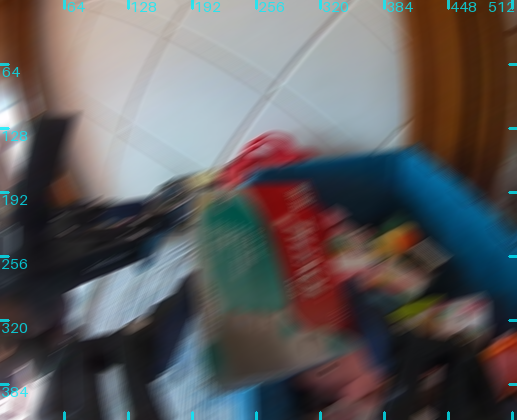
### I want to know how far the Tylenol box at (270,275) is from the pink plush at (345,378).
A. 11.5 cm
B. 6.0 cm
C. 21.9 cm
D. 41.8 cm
C.

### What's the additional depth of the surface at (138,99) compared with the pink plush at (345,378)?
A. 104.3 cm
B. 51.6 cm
B.

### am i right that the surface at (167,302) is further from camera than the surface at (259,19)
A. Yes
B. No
B.

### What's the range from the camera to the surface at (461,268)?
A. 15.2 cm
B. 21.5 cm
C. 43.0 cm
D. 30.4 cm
D.

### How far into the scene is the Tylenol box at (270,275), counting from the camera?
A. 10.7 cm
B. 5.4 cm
A.

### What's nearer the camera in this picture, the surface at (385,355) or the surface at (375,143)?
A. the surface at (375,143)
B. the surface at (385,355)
B.

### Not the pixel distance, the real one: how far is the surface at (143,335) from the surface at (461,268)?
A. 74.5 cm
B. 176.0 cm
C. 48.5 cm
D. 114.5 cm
C.

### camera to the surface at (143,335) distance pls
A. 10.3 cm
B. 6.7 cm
B.

